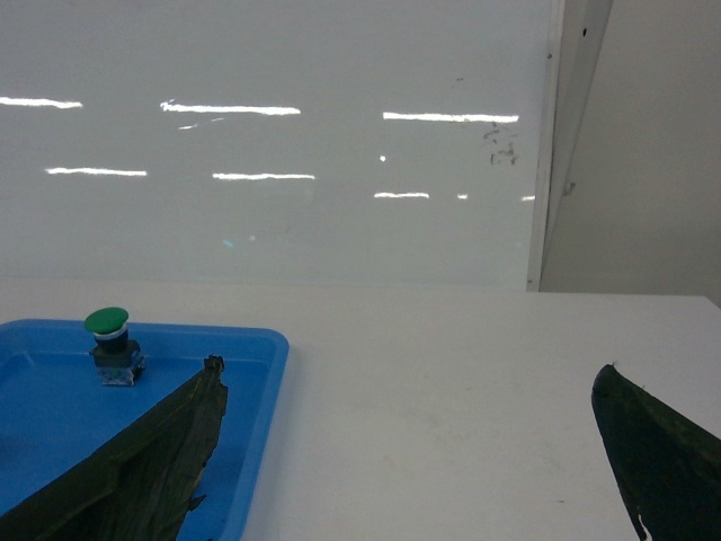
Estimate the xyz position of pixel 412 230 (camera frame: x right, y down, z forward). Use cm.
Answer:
(6.5, -7.6, 66.0)

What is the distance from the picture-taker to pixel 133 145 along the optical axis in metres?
0.62

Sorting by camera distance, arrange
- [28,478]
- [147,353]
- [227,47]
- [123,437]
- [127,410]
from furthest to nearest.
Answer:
[227,47], [147,353], [127,410], [28,478], [123,437]

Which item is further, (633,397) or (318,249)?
(318,249)

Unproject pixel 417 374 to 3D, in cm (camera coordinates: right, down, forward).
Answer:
(5.5, 10.3, 50.3)

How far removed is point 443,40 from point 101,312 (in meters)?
0.53

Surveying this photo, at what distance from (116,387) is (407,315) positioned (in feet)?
1.14

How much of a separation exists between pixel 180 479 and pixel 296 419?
368 mm

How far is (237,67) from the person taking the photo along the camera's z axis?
0.59m

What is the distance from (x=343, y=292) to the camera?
64.6cm

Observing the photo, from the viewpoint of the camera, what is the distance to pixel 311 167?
0.63 meters

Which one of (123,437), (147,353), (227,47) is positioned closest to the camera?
(123,437)

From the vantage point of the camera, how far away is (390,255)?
668 millimetres

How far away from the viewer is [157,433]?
0.248 feet

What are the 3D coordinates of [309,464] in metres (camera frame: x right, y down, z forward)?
(-0.051, 0.159, 0.394)

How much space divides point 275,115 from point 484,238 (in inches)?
13.53

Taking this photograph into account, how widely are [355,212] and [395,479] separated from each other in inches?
14.93

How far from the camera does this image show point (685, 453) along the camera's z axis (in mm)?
74

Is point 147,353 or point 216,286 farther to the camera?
point 216,286

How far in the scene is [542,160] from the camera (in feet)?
2.11

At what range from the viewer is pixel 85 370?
0.47 metres

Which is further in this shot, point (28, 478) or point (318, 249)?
point (318, 249)

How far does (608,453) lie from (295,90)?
60.5cm
